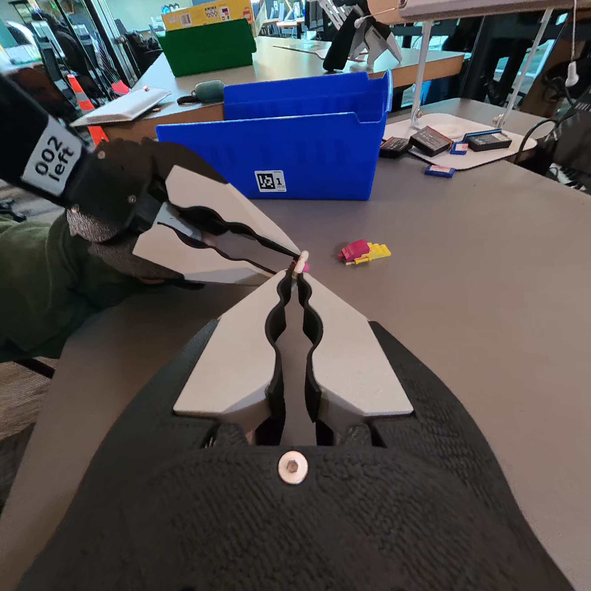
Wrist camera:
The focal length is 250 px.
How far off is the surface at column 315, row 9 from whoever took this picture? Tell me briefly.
Looks like 1.20 metres.
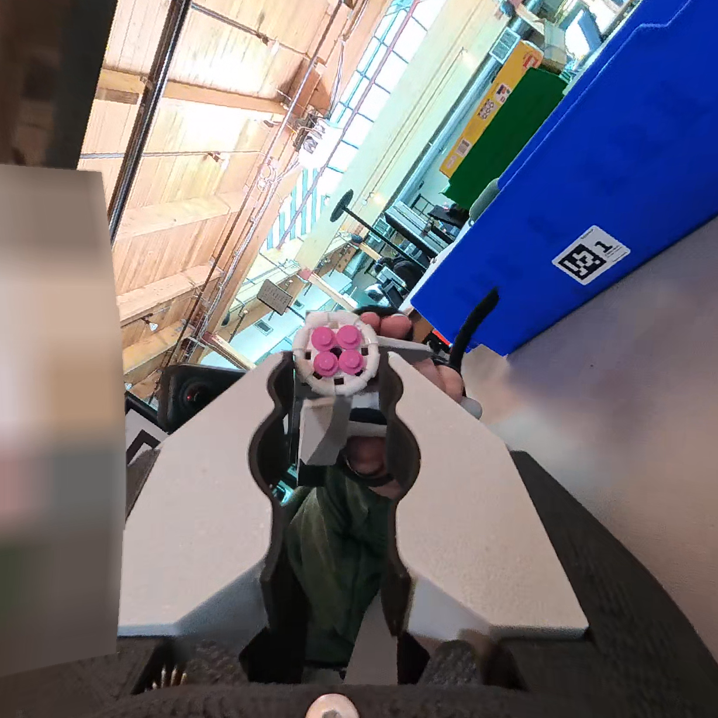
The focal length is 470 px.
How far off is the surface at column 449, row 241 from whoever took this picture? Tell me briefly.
Looks like 1.80 metres.
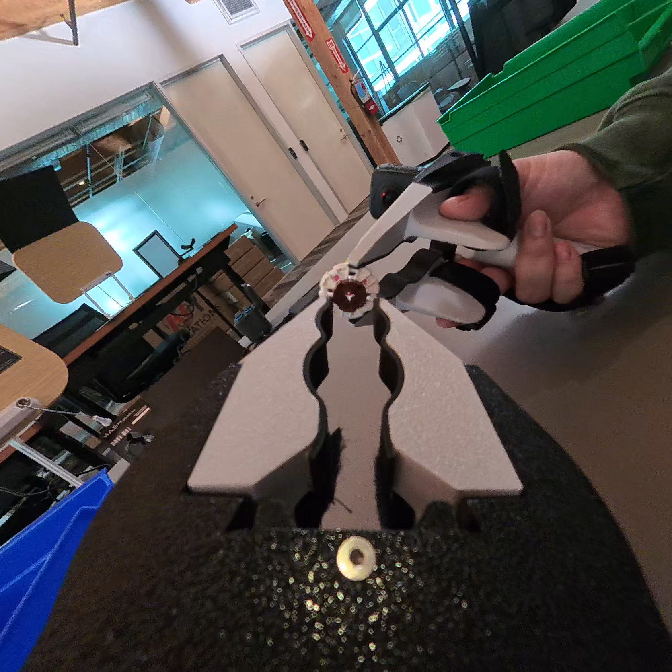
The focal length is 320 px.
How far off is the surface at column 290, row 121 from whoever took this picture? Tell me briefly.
Looks like 4.41 metres.
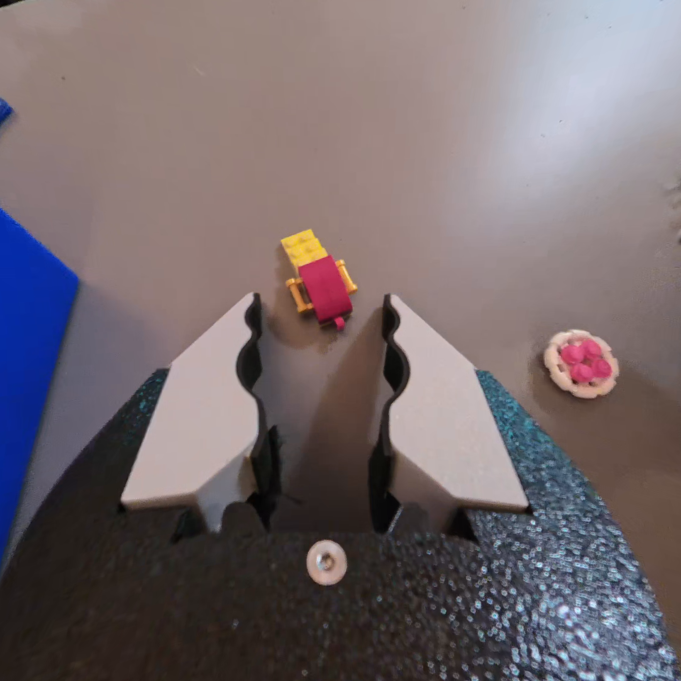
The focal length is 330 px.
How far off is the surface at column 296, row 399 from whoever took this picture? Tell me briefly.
Looks like 0.14 metres.
